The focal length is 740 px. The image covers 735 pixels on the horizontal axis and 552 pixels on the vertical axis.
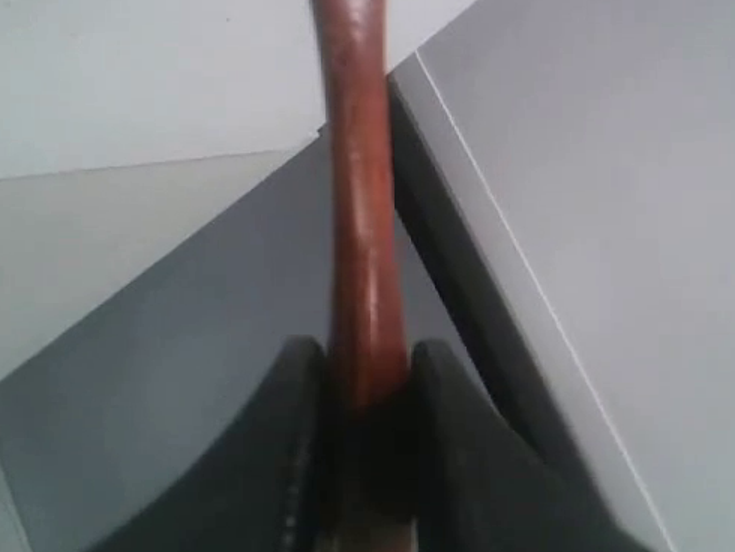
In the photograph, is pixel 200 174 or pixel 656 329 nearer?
pixel 200 174

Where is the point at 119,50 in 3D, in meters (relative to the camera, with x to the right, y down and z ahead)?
(-0.140, -0.128, 0.413)

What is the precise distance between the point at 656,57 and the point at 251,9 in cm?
67.5

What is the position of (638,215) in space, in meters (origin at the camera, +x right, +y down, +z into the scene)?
(0.355, -0.080, 0.970)

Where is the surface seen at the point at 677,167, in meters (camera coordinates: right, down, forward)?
(0.393, -0.139, 0.937)

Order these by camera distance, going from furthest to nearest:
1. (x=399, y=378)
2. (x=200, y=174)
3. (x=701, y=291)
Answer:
(x=701, y=291), (x=200, y=174), (x=399, y=378)

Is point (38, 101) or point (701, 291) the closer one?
point (38, 101)

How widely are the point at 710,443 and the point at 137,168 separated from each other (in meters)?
0.780

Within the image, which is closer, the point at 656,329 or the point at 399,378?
the point at 399,378

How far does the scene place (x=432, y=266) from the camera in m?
1.152

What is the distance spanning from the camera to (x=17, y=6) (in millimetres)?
341

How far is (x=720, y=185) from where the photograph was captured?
913 mm

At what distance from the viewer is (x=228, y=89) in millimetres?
520

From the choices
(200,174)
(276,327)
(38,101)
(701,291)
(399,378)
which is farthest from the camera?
(276,327)

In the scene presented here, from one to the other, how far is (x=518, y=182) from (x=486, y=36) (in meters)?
0.217

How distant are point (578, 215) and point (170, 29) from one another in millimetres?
723

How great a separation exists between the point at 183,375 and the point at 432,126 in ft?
1.915

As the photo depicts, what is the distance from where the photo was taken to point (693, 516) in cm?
97.8

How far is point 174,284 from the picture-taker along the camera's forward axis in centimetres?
123.8

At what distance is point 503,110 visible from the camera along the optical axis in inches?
41.84

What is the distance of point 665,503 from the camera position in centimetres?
99.3

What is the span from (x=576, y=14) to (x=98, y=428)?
1.063 metres

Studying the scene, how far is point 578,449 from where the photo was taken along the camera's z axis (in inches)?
41.33
